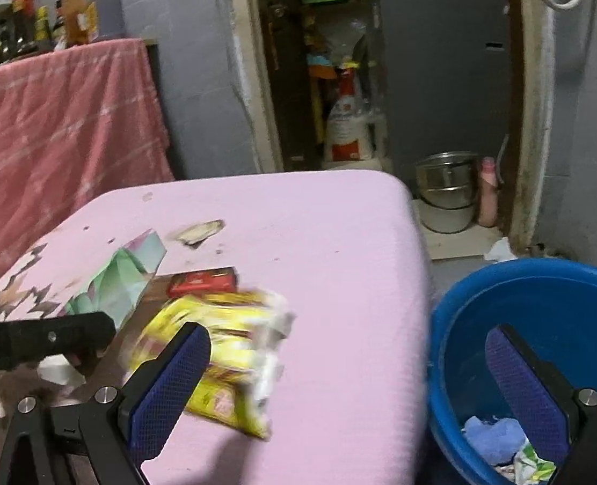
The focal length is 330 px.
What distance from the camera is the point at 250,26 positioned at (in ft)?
2.097

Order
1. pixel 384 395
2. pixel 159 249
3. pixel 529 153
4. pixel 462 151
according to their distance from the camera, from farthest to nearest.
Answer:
pixel 462 151
pixel 529 153
pixel 159 249
pixel 384 395

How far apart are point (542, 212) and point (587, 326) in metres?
0.671

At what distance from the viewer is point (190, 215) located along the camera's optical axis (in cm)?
32.4

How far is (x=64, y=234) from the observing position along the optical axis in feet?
1.143

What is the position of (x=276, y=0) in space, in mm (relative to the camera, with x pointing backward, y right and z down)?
(-1213, -139, -1093)

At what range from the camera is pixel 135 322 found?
0.618 feet

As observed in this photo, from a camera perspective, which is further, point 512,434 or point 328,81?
point 328,81

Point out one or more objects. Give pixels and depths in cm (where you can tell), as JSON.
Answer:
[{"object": "pink cloth", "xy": [41, 129]}, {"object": "steel pot", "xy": [444, 182], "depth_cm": 91.7}, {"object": "yellow packet", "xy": [226, 354], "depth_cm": 15.3}, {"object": "red pack", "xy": [203, 282], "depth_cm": 21.0}, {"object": "grey cabinet", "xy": [444, 65], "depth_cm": 91.0}]

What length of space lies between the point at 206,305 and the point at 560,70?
35.00 inches

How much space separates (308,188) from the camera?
327 mm

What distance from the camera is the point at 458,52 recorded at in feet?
2.872

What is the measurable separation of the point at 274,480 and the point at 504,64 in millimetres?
1265

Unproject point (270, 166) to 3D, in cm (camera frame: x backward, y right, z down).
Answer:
(-83.2, -7.5, -19.5)

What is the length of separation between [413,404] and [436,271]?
0.838 metres

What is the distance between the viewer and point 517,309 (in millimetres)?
287

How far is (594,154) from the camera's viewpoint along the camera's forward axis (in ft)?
1.752

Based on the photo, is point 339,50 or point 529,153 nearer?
point 529,153
